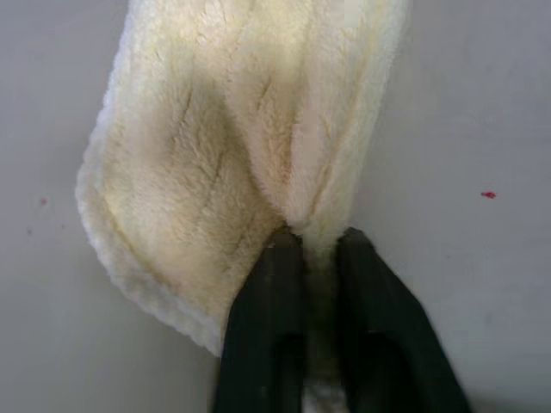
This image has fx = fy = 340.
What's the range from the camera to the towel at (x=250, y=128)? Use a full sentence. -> The distance from the camera to the towel at (x=250, y=128) comes out to 95 mm.
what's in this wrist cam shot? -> Dark gripper jaws are pinching a fluffy cream-coloured cloth, which looks like a towel, over a plain grey surface.
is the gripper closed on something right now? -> Yes, it's pinching fabric.
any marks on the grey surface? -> Yes, there are a few small red specks on it.
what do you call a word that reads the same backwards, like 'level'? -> It's called a palindrome.
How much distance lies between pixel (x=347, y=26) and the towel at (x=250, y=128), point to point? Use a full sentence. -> A straight line from pixel (x=347, y=26) to the towel at (x=250, y=128) would be 38 mm long.
